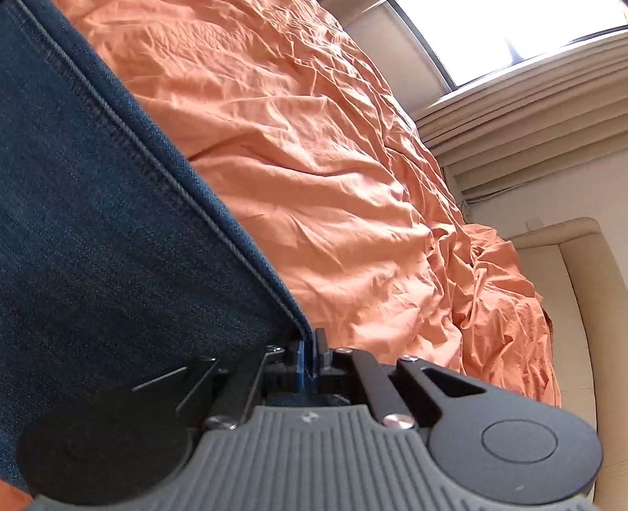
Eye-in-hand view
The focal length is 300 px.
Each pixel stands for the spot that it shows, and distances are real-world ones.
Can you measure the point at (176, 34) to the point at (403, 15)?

roughly 142.0 cm

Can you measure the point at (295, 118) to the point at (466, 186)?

roughly 152.8 cm

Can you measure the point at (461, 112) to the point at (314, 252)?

roughly 135.9 cm

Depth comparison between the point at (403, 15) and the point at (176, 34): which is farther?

the point at (403, 15)

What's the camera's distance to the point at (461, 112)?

roughly 121.5 cm

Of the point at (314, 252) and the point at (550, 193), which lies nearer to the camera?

the point at (314, 252)

